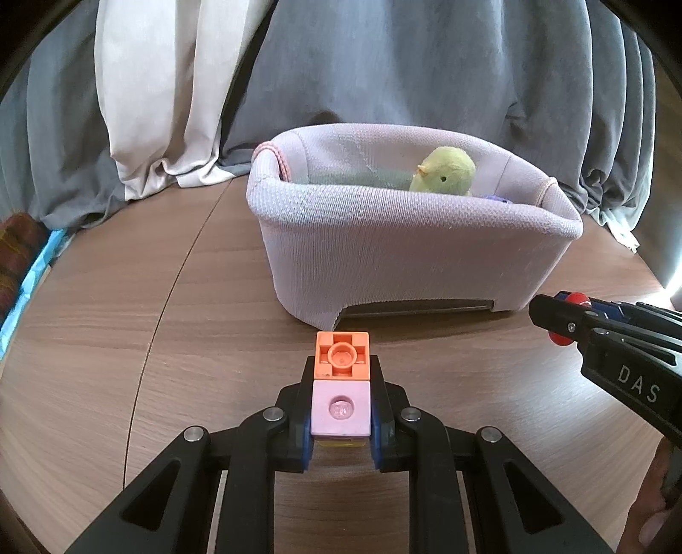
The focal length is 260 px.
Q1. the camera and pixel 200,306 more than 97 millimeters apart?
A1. yes

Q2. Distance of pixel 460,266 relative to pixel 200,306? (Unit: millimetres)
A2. approx. 204 millimeters

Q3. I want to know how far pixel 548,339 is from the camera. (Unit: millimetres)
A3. approx. 183 millimeters

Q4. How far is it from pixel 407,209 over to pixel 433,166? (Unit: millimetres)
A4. approx. 98 millimeters

